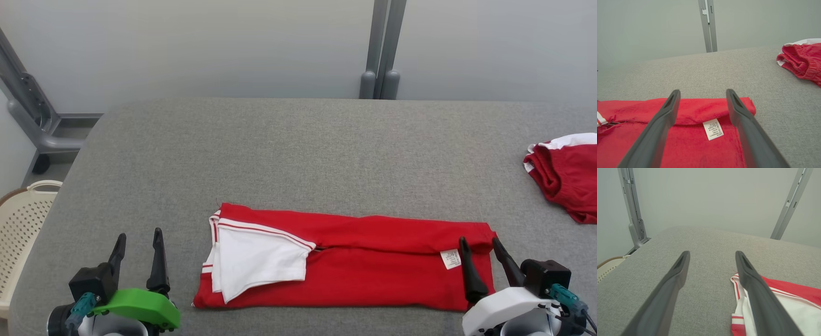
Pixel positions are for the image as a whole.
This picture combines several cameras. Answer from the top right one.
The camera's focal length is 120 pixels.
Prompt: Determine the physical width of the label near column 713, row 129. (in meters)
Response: Around 0.026 m, I'd say.

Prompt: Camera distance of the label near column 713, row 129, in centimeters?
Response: It's roughly 18.8 cm from the lens.

